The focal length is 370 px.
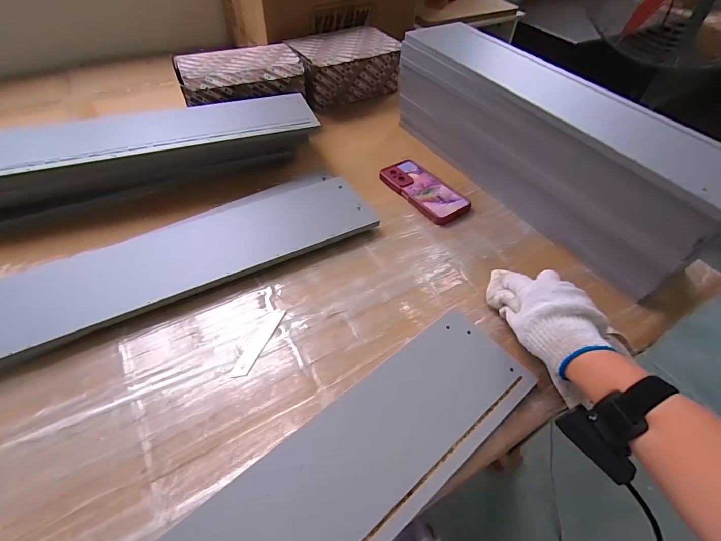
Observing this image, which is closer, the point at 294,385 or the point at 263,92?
the point at 294,385

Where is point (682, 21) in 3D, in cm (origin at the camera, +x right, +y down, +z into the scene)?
(99.7, -76.9, 114.9)

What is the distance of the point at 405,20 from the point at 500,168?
0.666 meters

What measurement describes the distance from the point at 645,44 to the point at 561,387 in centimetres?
136.5

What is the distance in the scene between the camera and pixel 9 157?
23.71 inches

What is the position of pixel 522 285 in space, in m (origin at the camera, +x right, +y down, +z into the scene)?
(0.192, 0.018, 0.440)

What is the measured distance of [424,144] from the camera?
77.4cm

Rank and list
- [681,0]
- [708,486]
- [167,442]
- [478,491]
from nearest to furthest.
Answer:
[708,486] < [167,442] < [478,491] < [681,0]

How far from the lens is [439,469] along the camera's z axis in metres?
0.363

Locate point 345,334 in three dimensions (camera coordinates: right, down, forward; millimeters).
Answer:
(-19, 81, 467)

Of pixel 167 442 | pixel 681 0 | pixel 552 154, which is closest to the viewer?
pixel 167 442

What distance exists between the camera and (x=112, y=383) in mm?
414

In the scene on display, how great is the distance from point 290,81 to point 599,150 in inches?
22.85

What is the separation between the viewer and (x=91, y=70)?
0.974m

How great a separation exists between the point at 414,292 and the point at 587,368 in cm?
22.6

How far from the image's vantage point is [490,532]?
0.974 m

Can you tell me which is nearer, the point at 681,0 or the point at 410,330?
the point at 410,330

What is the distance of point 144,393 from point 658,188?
62.0cm

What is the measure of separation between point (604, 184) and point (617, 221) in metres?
0.053

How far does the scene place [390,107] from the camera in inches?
35.08

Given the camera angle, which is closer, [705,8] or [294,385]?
[294,385]

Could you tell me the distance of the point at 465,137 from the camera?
0.678 m

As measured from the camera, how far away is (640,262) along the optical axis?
0.491m
